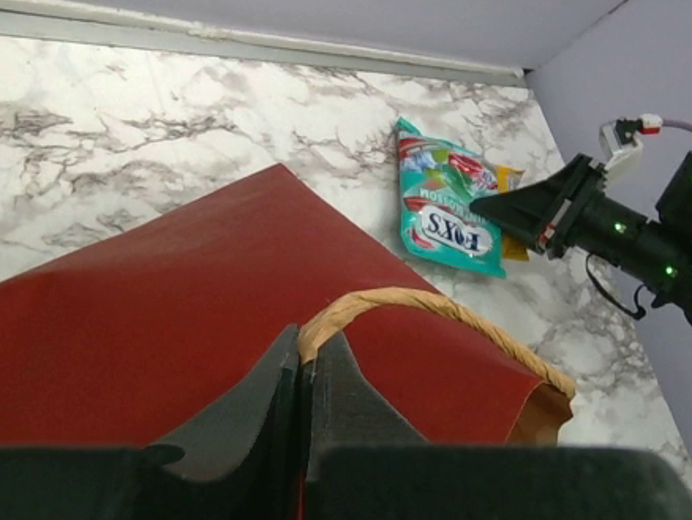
> Taking the teal packet near (441, 198) as the reference, how far behind it is the spot at (615, 105) in depth in cm? Leave out the unit.
23.4
> Estimate the distance between the camera and the spot at (676, 226). (in cm) Leave out the unit.
54.3
> From where the camera is, is the spot at (443, 169) the more distant one compared to the spot at (569, 13)?
no
> Work out how far the spot at (528, 131) is from the camera's viewpoint. (in cm) Leave out the unit.
85.1
